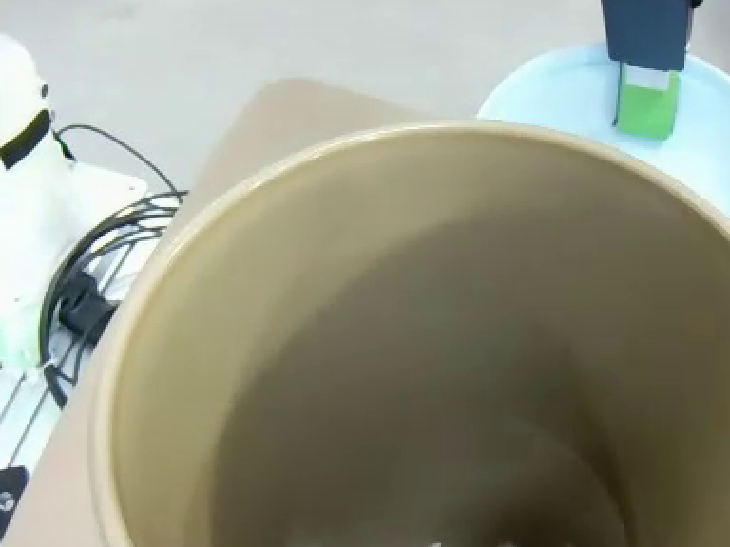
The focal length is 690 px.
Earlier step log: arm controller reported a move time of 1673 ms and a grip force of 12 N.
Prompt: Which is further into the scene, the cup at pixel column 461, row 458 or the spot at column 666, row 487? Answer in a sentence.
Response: Of the pair the cup at pixel column 461, row 458 and the spot at column 666, row 487, the one farther out is the cup at pixel column 461, row 458.

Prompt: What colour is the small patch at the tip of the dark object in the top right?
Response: The small patch is green.

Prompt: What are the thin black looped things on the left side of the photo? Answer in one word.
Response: Cables

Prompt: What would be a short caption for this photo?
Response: Looking into a large round container

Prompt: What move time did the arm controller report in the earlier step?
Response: The arm controller reported a move time of 1673 ms.

